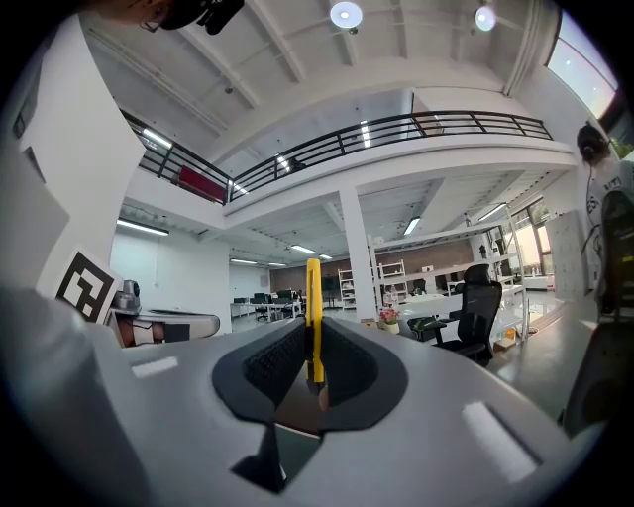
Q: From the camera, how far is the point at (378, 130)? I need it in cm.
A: around 173.2 centimeters
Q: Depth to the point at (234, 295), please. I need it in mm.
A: around 4276 millimeters
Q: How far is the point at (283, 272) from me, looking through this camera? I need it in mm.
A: around 4951 millimeters
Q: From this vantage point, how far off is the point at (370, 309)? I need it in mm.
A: around 1317 millimeters
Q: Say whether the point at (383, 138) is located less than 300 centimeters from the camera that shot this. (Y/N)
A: Y
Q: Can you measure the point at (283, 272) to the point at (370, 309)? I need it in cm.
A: around 399.4 centimeters
